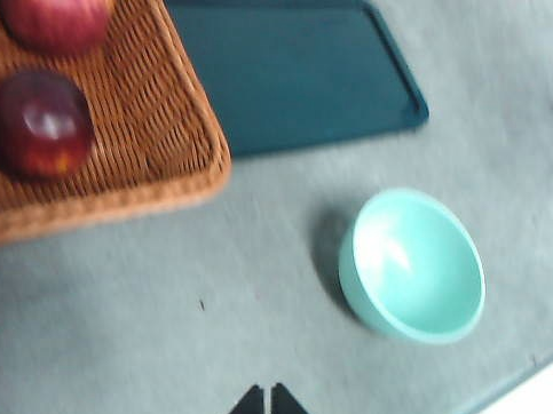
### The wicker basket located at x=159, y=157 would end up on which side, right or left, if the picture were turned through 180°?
right

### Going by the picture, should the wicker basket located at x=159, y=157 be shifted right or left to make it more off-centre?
left

